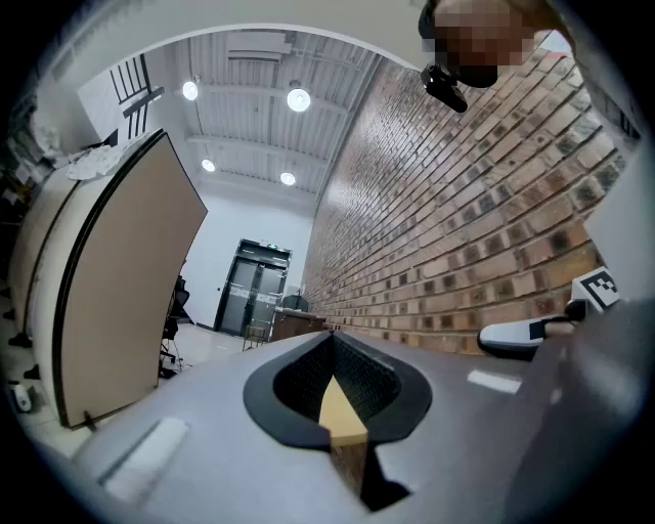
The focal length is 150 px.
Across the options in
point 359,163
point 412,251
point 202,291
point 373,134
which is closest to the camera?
point 412,251

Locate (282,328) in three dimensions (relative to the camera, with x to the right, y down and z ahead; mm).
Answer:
(-358, 541, 1126)

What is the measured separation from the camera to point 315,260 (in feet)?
9.90

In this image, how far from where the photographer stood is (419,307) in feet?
1.65

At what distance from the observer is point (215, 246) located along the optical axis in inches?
177.90

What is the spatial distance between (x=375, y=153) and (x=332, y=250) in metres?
1.19

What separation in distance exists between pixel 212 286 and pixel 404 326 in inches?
211.95

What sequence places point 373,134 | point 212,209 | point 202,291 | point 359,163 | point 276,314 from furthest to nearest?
point 212,209
point 202,291
point 359,163
point 373,134
point 276,314

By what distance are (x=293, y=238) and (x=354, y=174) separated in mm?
4038

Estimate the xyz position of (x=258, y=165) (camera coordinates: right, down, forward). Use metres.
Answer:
(-2.626, -3.524, 4.974)

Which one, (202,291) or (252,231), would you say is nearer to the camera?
(202,291)

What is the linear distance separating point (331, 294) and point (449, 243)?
126.7 centimetres

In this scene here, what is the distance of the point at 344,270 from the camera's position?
4.427ft

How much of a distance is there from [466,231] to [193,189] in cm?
178.1

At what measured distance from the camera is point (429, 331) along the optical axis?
0.43 m

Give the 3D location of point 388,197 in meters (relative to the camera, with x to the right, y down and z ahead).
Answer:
(0.370, -0.386, 0.884)

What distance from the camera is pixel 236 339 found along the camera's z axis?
12.538 feet

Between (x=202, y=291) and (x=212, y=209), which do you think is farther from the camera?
(x=212, y=209)

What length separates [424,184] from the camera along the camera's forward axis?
0.59 metres

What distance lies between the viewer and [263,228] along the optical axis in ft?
17.17

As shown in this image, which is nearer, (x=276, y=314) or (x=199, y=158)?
(x=276, y=314)

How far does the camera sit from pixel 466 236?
37.6 centimetres

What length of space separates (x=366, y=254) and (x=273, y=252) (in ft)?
15.30
